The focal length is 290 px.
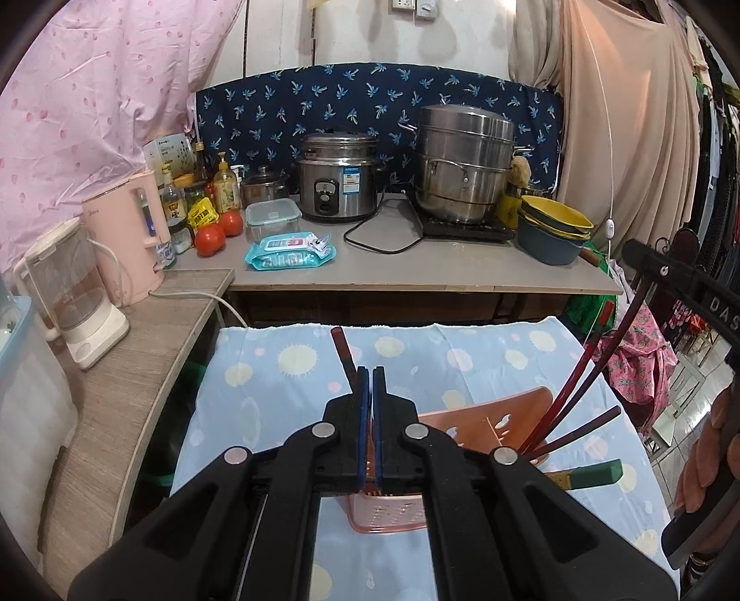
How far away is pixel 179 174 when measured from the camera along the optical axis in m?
0.77

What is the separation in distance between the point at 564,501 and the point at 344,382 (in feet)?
1.21

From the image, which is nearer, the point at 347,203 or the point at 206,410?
the point at 206,410

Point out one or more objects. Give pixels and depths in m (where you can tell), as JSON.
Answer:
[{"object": "rice cooker", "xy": [337, 175], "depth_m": 0.719}, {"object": "dark red stick", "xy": [345, 352]}, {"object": "counter", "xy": [416, 272], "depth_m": 0.608}, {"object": "green-handled utensil", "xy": [593, 476]}, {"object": "steel steamer pot", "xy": [466, 167], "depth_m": 0.631}, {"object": "pink slotted utensil holder", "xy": [490, 425], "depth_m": 0.216}]

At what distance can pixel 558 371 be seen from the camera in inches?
16.29

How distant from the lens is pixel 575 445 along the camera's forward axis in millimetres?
293

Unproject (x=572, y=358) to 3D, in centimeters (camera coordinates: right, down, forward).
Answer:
(38.7, 11.2, 43.8)

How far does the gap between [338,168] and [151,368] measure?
0.65 metres

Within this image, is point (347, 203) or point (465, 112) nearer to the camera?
point (465, 112)

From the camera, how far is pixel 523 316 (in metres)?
0.79

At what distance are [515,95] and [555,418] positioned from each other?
3.703 feet

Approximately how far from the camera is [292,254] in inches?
23.33

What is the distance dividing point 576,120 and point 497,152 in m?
0.53

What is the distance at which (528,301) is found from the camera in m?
0.75

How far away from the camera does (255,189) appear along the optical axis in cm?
86.0

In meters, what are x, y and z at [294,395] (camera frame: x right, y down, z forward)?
(-0.103, 0.130, 0.363)

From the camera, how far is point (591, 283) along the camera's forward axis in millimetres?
632

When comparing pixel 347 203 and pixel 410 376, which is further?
pixel 347 203
